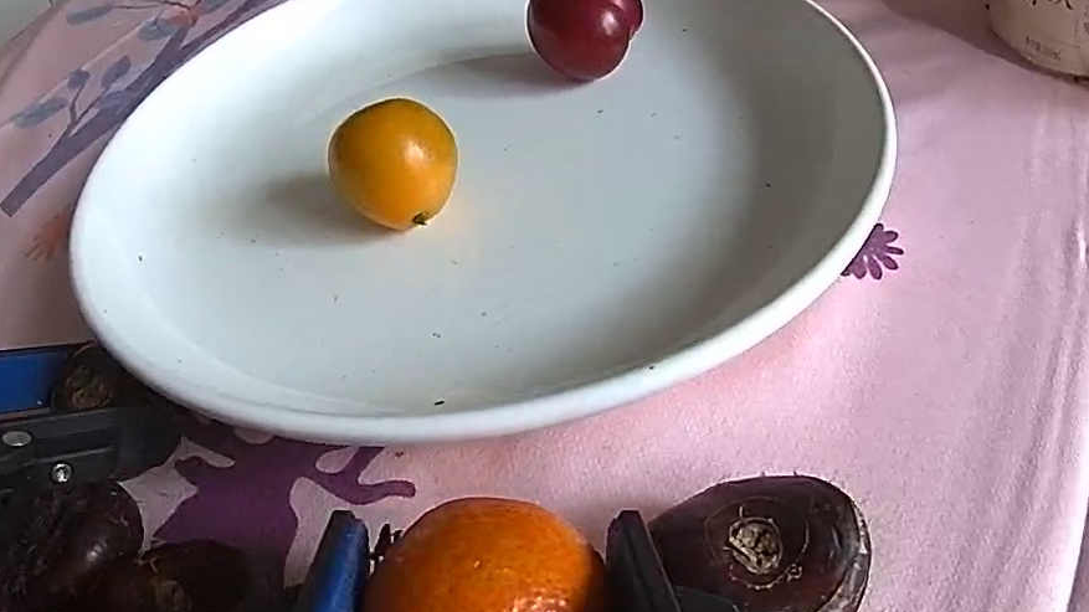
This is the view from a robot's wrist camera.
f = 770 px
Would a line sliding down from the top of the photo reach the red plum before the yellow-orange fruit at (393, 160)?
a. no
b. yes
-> b. yes
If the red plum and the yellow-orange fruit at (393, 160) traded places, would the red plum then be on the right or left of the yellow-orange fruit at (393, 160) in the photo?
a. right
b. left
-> b. left
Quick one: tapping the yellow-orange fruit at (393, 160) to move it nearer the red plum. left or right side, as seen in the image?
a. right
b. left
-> b. left
